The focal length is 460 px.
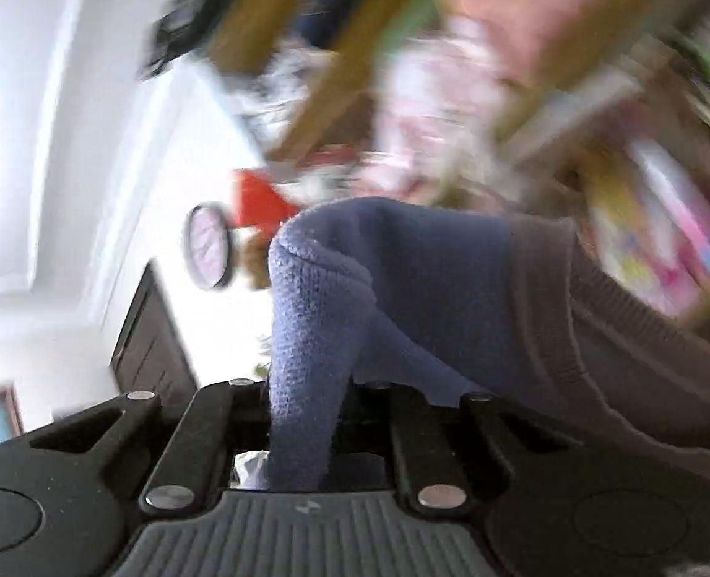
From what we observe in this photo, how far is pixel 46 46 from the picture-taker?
591mm

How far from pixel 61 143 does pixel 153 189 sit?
0.225 m

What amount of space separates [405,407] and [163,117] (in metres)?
0.833

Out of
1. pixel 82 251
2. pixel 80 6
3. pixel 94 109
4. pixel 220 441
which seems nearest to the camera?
pixel 220 441

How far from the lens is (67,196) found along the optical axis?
2.848 ft

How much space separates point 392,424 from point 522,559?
3.9 centimetres

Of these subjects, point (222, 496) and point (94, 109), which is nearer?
point (222, 496)

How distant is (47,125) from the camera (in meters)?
0.713

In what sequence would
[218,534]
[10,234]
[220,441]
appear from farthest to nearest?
[10,234], [220,441], [218,534]

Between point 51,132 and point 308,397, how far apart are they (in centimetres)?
92.6

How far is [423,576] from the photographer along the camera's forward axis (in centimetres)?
4.5

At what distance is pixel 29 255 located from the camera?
0.948 meters

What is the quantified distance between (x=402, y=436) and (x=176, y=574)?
4.5 cm

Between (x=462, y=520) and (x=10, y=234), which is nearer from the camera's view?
(x=462, y=520)

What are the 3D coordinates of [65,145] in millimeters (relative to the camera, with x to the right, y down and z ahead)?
(-581, -285, 770)

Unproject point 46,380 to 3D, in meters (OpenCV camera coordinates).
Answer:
(-0.786, 0.255, 0.988)

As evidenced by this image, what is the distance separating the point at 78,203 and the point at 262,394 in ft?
3.367

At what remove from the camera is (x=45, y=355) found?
1019 mm

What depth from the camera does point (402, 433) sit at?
7.8cm

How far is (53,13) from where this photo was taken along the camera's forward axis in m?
0.552

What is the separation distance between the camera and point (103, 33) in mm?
632

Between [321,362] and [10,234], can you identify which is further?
[10,234]

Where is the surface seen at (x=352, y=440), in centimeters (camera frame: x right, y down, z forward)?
(0.0, 3.2, 9.4)
